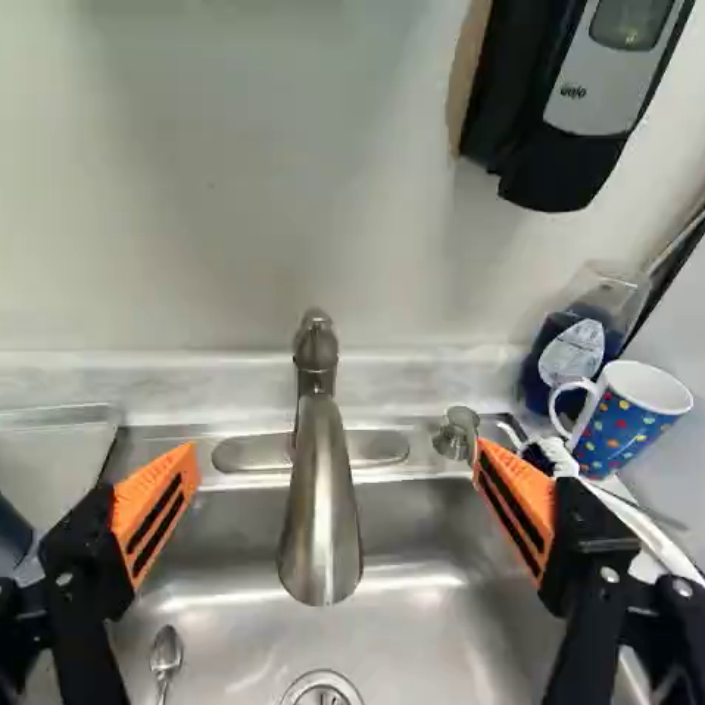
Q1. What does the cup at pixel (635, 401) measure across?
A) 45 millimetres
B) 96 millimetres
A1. B

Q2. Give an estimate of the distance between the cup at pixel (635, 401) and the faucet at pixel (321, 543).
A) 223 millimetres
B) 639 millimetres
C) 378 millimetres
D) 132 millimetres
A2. C

